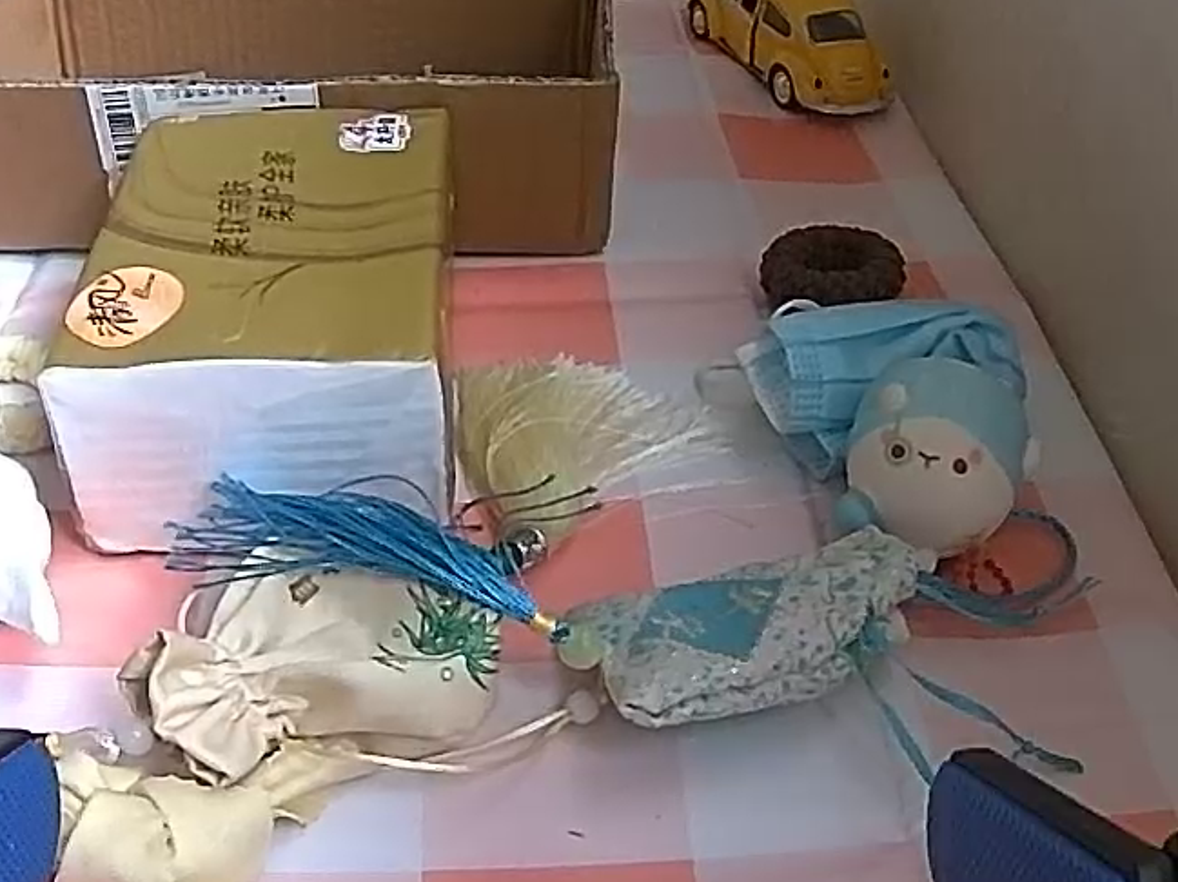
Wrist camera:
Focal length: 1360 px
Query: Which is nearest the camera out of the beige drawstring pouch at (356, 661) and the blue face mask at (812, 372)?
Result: The beige drawstring pouch.
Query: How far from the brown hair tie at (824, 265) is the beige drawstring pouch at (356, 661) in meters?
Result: Approximately 0.226 m.
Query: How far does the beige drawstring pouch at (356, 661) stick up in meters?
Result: Approximately 0.033 m.
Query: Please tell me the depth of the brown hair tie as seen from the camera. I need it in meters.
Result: Approximately 0.424 m.
